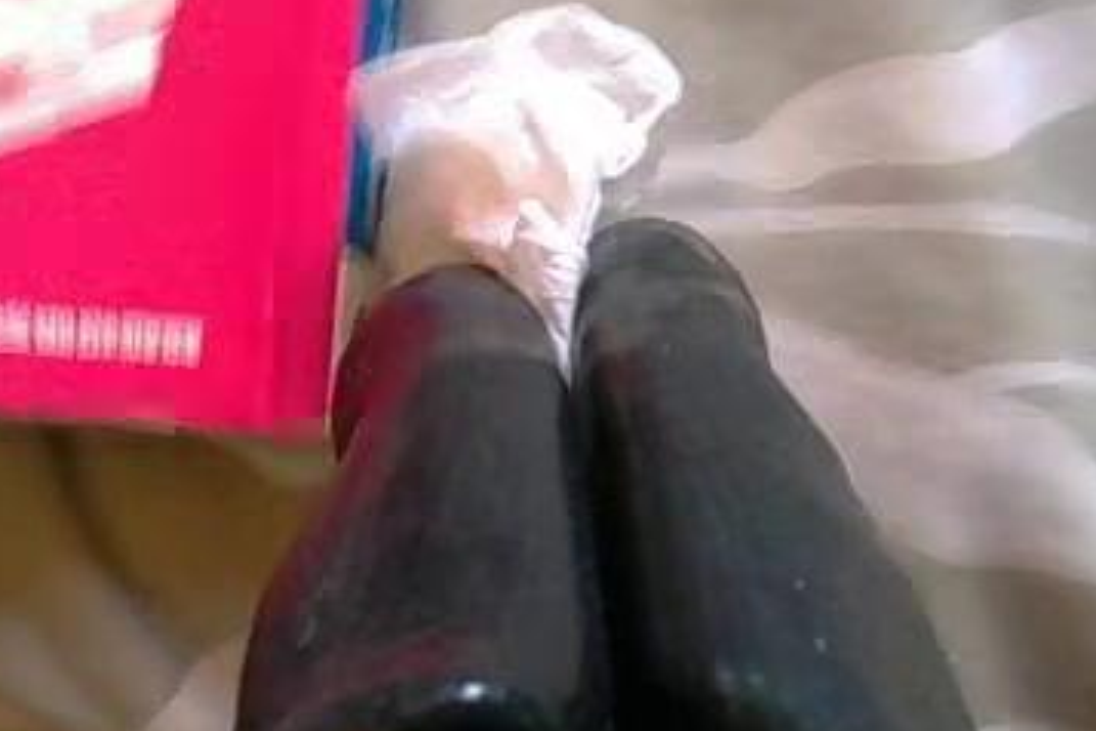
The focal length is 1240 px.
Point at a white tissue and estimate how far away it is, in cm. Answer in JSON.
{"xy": [501, 130], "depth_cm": 11.5}
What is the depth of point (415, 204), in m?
0.111
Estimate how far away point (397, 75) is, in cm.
11.6
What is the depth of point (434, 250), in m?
0.108
